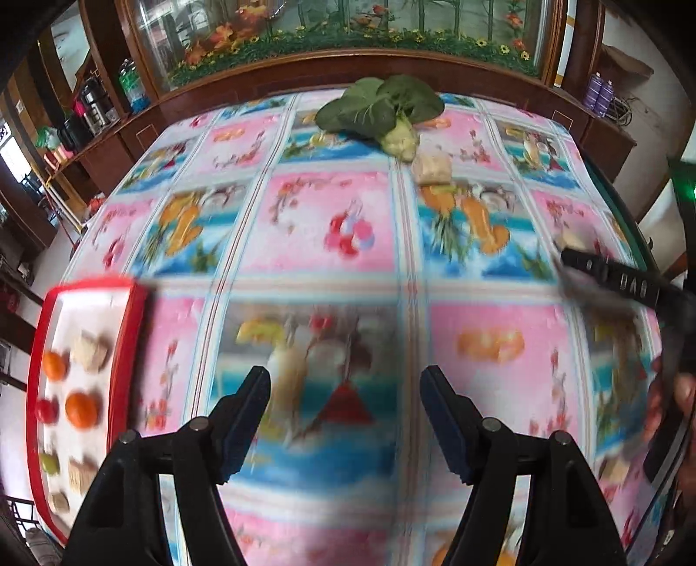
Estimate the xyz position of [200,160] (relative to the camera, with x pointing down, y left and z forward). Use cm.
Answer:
(-19.2, 19.7, 29.2)

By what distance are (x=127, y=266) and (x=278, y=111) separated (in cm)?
29.3

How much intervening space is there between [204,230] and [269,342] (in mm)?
138

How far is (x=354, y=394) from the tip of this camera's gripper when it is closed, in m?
0.030

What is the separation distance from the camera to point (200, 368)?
0.164 m

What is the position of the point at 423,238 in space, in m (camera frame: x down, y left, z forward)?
(-0.048, -0.062, 0.200)

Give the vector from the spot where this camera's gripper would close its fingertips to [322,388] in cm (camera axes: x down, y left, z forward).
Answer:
(1.8, 1.2, 2.3)

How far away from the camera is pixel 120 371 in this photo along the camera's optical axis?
13.8 centimetres

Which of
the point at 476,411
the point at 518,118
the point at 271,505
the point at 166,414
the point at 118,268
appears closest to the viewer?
the point at 476,411

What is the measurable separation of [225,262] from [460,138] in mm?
308

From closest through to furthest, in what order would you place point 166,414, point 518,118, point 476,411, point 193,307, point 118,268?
point 476,411, point 166,414, point 193,307, point 118,268, point 518,118

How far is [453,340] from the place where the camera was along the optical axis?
161 mm

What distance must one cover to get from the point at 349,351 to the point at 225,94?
3.981ft

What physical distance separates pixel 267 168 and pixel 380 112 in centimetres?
13.5

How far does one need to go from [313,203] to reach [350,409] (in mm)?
172

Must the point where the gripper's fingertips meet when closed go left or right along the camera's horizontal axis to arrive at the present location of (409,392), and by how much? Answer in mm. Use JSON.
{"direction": "right", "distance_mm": 39}

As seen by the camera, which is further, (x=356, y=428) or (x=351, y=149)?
(x=351, y=149)

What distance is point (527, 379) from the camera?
0.144 meters

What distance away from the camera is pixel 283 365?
0.531 feet

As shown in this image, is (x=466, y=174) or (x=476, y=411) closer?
(x=476, y=411)

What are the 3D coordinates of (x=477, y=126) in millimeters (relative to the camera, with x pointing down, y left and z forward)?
(-237, -181, 274)

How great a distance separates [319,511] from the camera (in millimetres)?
119

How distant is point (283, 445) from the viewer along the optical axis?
139 mm

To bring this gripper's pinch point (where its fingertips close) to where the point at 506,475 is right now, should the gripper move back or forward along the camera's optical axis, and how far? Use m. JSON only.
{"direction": "back", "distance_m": 0.081}

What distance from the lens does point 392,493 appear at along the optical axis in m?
0.122

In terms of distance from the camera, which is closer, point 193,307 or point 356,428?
point 356,428

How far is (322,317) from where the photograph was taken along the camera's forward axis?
0.576 feet
